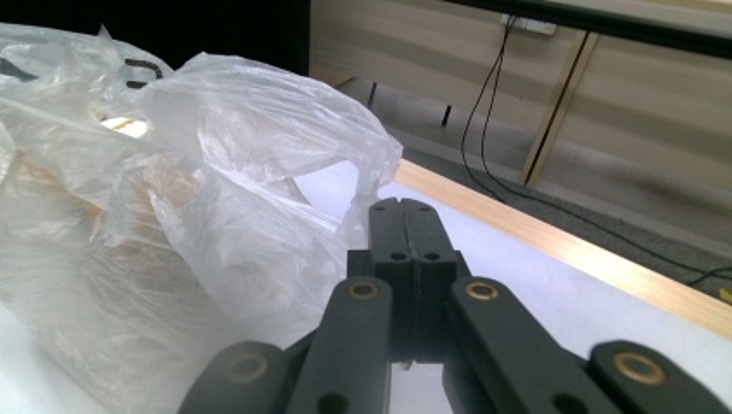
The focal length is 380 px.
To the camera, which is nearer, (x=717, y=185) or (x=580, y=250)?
(x=580, y=250)

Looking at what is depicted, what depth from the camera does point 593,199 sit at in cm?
152.7

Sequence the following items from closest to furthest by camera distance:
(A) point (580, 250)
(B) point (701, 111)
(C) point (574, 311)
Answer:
(C) point (574, 311) → (A) point (580, 250) → (B) point (701, 111)

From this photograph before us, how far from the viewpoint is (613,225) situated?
4.657 ft

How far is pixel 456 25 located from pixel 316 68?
2.474 feet

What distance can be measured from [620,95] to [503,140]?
2.142ft

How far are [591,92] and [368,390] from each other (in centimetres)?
146.7

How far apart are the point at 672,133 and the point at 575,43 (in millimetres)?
414

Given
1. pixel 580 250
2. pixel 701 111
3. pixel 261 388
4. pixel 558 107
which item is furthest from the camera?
pixel 558 107

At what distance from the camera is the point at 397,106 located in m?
2.069

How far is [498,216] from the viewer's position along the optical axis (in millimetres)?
430

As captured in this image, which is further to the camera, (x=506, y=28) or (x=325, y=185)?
(x=506, y=28)

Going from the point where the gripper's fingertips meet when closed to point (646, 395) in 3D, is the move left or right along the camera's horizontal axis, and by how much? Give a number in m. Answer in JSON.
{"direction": "right", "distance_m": 0.029}

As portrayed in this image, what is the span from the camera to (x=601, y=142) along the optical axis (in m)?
1.301

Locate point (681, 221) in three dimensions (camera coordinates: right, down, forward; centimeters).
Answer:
(122.6, 5.9, 144.6)

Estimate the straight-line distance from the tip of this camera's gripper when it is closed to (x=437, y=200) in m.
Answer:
0.340

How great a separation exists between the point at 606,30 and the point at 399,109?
1295 millimetres

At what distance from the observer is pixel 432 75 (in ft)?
4.955

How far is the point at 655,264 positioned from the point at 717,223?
16.34 inches

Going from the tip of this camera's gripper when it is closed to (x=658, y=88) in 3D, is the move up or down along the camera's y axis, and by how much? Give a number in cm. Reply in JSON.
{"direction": "up", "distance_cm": 36.5}

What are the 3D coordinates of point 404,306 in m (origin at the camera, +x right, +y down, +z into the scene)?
(0.008, 0.021, 0.081)

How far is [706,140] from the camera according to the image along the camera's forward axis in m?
1.133

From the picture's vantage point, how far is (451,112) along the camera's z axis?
201.8cm

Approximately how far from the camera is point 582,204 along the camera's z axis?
1.501 metres

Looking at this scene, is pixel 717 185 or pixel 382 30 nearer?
pixel 717 185

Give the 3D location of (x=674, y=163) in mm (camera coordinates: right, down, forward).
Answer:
(1002, -141, 1208)

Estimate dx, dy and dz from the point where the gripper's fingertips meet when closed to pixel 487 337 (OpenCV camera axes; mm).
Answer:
(10, 14, -54)
